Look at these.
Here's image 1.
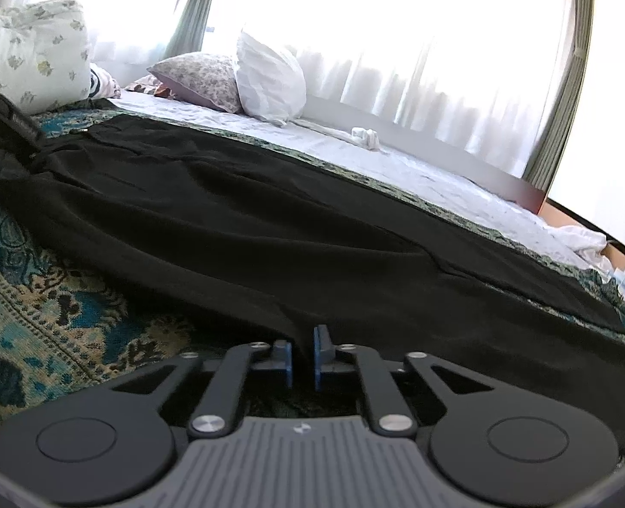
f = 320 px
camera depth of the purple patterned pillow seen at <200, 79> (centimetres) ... 99.8
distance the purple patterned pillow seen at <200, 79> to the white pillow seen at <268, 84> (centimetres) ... 25.8
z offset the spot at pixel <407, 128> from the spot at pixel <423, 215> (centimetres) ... 103.9
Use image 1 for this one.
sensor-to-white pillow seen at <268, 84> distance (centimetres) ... 101.4
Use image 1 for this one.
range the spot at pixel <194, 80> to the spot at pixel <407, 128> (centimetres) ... 107.2
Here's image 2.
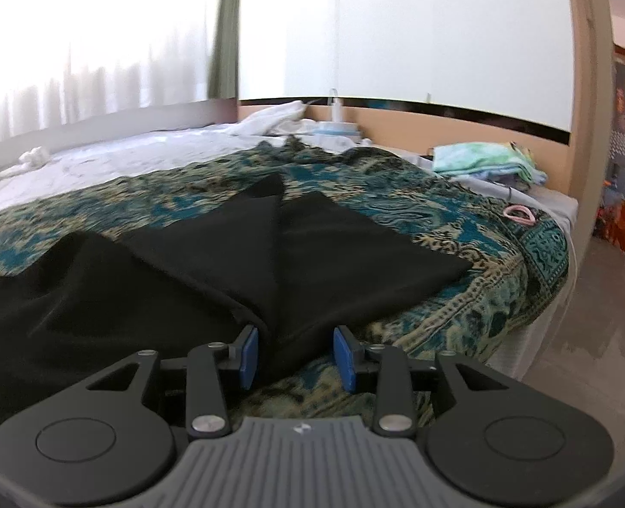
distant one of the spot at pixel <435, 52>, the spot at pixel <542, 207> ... spot at pixel <435, 52>
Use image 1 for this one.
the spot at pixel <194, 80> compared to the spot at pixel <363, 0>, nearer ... spot at pixel <194, 80>
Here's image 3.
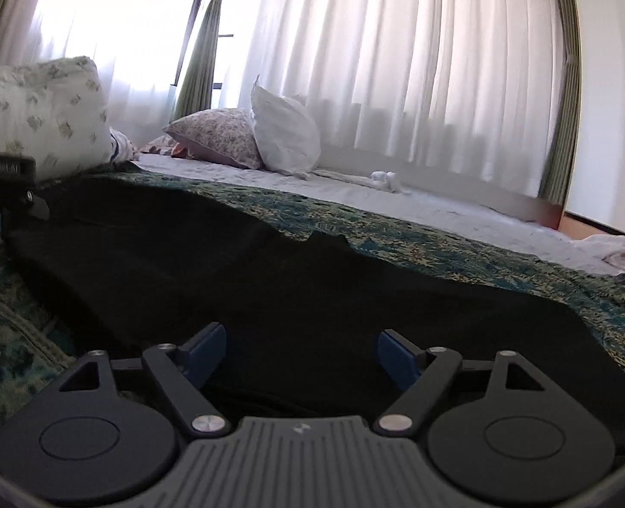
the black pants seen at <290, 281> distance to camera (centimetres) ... 19.9
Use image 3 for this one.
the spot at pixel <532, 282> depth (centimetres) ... 40.9
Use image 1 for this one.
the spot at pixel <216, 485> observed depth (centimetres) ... 3.9
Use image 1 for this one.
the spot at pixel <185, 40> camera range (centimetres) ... 137.8
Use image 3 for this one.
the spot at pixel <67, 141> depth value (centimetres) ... 48.5
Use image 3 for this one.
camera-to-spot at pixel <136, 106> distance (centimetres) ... 136.2
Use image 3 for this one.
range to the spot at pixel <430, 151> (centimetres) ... 156.2
